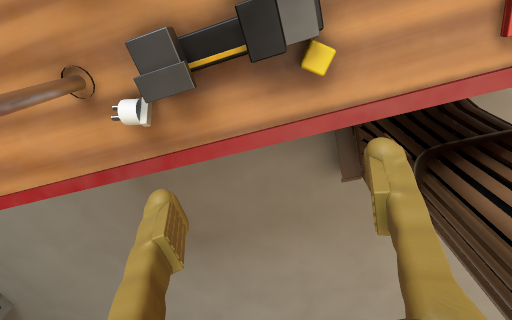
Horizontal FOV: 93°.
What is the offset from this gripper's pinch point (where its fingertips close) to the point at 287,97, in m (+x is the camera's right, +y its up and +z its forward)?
(0.028, 0.083, 0.134)

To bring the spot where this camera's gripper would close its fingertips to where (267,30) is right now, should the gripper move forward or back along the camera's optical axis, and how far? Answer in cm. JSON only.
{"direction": "forward", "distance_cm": 7.6}

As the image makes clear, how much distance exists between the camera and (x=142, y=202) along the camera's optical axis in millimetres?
1430

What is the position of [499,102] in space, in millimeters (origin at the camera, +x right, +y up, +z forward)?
(1031, 243, 1039)

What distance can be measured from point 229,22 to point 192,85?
0.067m

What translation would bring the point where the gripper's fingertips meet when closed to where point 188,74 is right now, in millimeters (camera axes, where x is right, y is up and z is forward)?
(-70, 95, 96)

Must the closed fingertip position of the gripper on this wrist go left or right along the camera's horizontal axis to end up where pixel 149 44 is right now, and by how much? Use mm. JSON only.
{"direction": "left", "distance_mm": 105}

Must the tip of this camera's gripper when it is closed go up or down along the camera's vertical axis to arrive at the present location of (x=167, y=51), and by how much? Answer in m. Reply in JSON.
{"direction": "up", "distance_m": 0.115}

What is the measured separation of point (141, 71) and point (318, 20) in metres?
0.173

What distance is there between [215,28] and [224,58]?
0.089 feet

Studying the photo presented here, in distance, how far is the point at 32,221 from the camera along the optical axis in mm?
1563

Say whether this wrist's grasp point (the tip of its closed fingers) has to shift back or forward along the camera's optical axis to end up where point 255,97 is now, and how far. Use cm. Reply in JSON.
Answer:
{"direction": "forward", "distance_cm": 13.6}

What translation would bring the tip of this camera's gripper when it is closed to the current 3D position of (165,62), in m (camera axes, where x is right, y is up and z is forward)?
(-0.092, 0.107, 0.097)

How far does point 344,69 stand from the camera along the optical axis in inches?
9.90

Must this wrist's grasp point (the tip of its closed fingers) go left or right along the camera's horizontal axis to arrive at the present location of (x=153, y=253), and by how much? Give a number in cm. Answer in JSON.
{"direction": "left", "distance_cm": 4.8}

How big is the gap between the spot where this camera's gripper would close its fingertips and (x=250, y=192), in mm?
1223

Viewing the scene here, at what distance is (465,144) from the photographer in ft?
1.730

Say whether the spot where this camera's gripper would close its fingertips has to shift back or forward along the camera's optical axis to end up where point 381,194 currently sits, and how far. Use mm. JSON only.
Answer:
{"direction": "back", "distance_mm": 46}

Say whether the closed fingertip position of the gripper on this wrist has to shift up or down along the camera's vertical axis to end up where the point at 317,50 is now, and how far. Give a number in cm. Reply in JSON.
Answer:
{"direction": "up", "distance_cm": 11.6}

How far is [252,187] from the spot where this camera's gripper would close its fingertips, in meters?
1.203
